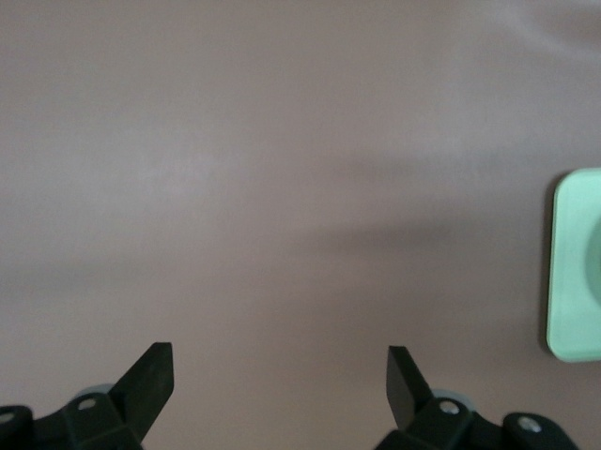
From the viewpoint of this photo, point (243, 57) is 43.9 centimetres away.
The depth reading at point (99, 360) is 48.3 centimetres.
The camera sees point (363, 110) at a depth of 45.5 centimetres.
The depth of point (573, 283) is 49.8 centimetres.
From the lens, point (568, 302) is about 50.1 centimetres away.
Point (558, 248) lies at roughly 49.1 centimetres from the camera.
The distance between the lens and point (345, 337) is 49.6 centimetres.
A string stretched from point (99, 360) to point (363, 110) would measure 47.8 centimetres.
